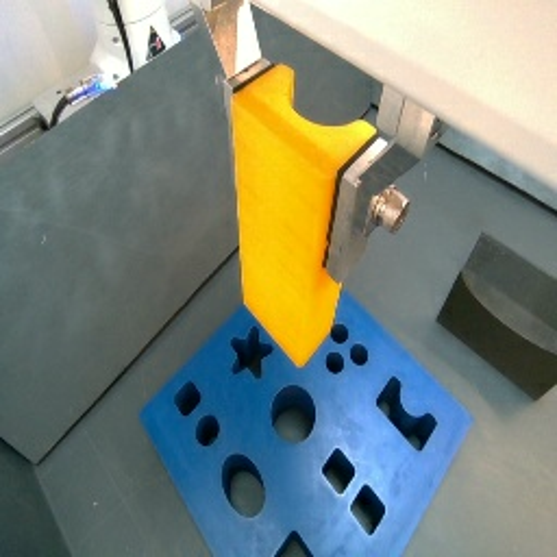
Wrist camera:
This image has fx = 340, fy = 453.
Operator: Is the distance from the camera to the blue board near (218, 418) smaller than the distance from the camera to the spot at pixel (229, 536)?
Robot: No
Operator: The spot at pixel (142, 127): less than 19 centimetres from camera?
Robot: No
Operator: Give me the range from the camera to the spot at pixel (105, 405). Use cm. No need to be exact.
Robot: Approx. 39 centimetres
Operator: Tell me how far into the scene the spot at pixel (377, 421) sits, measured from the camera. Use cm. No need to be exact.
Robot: Approx. 32 centimetres
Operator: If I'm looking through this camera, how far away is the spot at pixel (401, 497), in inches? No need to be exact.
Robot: Approx. 11 inches
